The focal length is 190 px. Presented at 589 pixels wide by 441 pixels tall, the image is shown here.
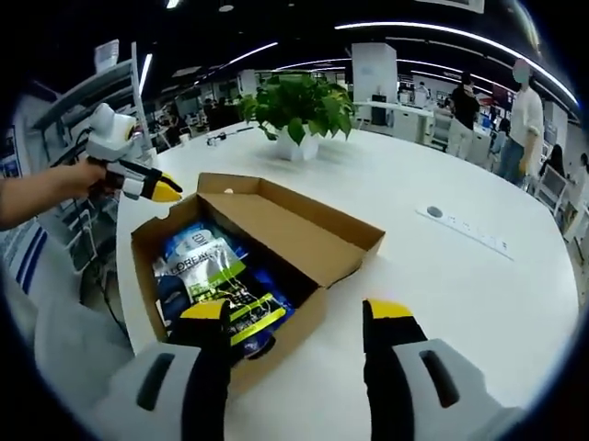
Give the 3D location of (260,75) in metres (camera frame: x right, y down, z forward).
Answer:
(-1.165, -4.753, 5.169)

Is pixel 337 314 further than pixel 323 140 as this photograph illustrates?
No

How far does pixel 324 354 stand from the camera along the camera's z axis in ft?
0.592

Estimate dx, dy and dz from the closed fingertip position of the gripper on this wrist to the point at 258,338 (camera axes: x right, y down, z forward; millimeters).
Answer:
(-46, 57, 23)

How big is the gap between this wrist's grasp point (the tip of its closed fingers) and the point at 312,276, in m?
0.046

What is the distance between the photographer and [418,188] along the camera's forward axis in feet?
1.446

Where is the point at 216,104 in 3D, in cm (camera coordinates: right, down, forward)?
(-255.2, -366.1, 513.2)

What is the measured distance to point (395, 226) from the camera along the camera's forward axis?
13.34 inches

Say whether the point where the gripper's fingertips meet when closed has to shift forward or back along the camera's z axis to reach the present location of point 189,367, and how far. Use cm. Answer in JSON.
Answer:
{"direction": "back", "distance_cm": 8.2}

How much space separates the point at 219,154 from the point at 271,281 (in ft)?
2.574

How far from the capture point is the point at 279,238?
244mm

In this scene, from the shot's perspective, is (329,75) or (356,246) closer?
(356,246)

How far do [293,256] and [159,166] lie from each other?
1060mm

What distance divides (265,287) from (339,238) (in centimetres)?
16.3

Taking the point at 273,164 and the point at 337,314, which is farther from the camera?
the point at 273,164

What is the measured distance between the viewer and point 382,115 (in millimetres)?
4094

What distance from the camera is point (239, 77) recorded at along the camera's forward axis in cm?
502.7

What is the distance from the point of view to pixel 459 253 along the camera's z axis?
10.22 inches

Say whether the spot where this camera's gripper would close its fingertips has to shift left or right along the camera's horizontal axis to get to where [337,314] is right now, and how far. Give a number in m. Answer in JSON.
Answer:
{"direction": "right", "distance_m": 0.042}

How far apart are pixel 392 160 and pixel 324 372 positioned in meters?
0.651

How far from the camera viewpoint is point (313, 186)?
1.585 feet

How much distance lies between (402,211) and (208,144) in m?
1.079

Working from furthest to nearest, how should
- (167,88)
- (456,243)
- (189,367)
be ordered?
(167,88) > (456,243) > (189,367)

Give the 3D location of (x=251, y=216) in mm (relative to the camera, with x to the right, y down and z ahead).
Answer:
(-68, -1, 294)

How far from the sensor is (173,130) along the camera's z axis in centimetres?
421.6

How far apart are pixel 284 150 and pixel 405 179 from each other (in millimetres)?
398

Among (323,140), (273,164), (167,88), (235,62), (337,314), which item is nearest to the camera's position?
(337,314)
